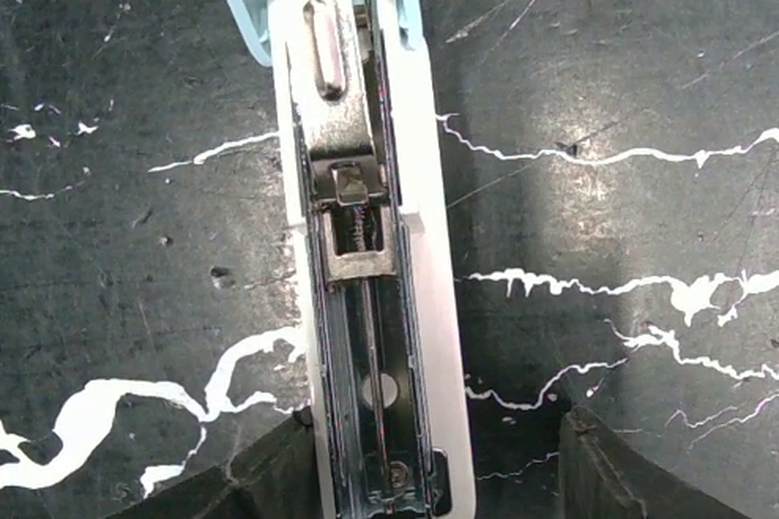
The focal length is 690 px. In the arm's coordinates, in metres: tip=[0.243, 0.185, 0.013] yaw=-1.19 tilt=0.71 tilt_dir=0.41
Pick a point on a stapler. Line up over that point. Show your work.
Stapler: pixel (325, 8)
Where the gripper would land: (441, 420)
Error right in the picture ≈ -0.016 m
Error up in the picture ≈ 0.076 m
Picture right, in the arm's axes = (cos(yaw), sin(yaw)) = (cos(-1.19), sin(-1.19)) = (0.372, -0.928)
Picture up, in the arm's axes = (-sin(yaw), cos(yaw)) = (0.928, 0.372)
Move = error right * picture right + error up * picture up = -0.016 * (0.372, -0.928) + 0.076 * (0.928, 0.372) = (0.065, 0.043) m
New position = tip + move = (0.243, 0.185) + (0.065, 0.043) = (0.308, 0.228) m
Distance to move = sqrt(0.065^2 + 0.043^2) = 0.078 m
Lined up before moving (within 0.02 m)? 0.078 >= 0.02, so no
